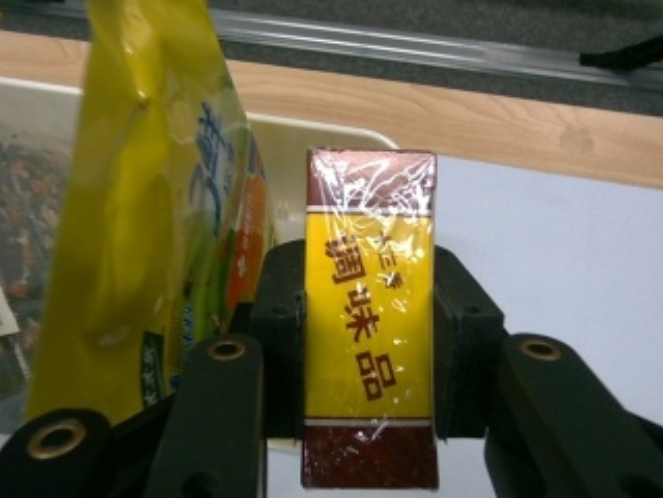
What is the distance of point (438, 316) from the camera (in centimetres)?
8.5

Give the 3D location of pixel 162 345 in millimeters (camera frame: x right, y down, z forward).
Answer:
(-43, 24, 112)

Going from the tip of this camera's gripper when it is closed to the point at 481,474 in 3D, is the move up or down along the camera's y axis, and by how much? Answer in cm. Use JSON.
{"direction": "down", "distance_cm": 11.3}

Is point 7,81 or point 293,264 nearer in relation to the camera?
point 293,264

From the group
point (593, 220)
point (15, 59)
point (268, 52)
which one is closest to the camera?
point (593, 220)

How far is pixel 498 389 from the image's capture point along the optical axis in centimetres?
7.3

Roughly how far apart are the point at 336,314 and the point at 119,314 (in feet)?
0.154

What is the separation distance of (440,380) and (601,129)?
1.088 feet

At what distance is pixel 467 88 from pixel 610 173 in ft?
2.720

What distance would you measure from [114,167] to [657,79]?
130.5 centimetres

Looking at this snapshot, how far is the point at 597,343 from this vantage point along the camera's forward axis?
267 millimetres

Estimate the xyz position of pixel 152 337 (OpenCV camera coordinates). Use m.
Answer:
(-0.043, 0.021, 0.107)

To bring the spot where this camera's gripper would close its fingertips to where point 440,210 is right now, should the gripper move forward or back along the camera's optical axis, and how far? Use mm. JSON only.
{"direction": "forward", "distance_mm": 181}

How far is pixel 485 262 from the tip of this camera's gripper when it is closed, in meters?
0.193

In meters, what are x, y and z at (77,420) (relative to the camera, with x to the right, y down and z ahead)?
(-0.034, 0.023, 0.059)

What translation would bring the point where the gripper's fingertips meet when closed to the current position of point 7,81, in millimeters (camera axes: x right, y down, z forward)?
(-167, -92, 104)

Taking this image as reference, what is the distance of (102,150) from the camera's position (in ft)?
0.282

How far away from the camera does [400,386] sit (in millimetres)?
88

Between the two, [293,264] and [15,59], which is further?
[15,59]

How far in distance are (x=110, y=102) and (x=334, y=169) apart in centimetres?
4.6

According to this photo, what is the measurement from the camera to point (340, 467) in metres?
0.087

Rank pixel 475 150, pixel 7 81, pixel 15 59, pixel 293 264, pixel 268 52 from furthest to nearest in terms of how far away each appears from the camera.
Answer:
pixel 268 52 → pixel 15 59 → pixel 475 150 → pixel 7 81 → pixel 293 264

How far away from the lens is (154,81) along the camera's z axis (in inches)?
3.68

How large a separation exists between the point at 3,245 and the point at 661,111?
1266 millimetres

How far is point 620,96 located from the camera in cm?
104.8

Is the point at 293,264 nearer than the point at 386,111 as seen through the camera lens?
Yes

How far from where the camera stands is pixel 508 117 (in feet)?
1.118
